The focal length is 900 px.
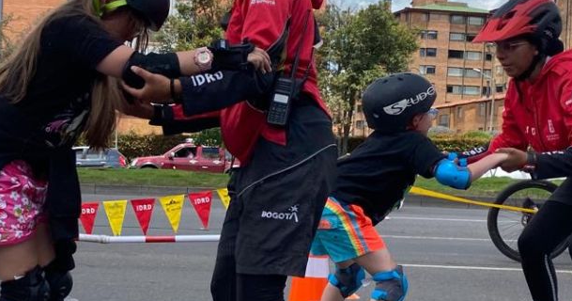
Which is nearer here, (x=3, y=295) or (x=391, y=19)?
(x=3, y=295)

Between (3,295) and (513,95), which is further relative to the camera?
(513,95)

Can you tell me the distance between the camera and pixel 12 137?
10.1ft

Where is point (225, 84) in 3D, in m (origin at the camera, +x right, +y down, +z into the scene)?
(-0.19, -0.21, 2.82)

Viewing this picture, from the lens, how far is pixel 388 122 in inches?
170

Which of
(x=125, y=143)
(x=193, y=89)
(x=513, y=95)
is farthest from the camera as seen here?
(x=125, y=143)

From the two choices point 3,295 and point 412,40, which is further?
point 412,40

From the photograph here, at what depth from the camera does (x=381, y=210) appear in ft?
14.8

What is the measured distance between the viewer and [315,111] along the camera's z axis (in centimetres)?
321

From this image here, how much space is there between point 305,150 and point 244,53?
0.46 meters

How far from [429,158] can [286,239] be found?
4.13 feet

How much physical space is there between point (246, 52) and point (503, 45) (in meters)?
1.84

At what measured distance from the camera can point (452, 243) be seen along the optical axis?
11.1m

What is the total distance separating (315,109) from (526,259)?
73.2 inches

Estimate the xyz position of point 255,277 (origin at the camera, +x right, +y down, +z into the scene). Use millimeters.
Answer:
(-103, 435, 3066)

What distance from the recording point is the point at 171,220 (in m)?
9.55

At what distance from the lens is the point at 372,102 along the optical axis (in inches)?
169

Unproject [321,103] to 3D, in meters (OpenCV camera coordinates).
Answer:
(0.13, -0.17, 3.25)

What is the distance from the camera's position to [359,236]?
168 inches

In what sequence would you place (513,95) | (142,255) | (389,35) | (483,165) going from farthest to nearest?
(389,35) > (142,255) > (513,95) > (483,165)

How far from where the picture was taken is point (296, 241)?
305 cm

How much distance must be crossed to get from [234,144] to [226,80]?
41 cm

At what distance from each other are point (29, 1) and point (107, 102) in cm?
5237
